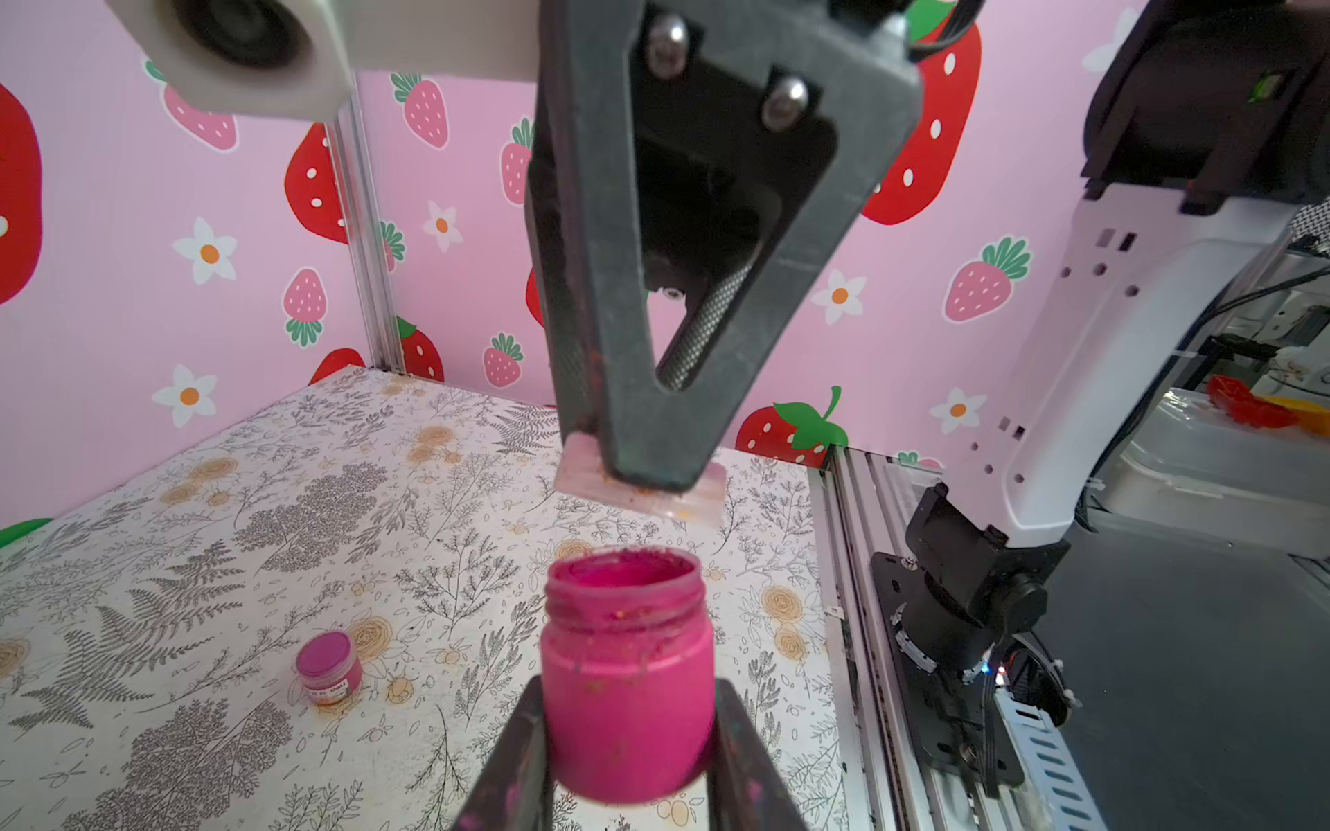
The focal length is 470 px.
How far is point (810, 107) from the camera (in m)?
0.08
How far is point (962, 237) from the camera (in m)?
0.50
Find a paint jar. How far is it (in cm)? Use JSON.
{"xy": [625, 638], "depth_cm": 7.0}
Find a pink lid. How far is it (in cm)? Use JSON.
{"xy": [325, 659], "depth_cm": 30.6}
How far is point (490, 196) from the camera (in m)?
0.60
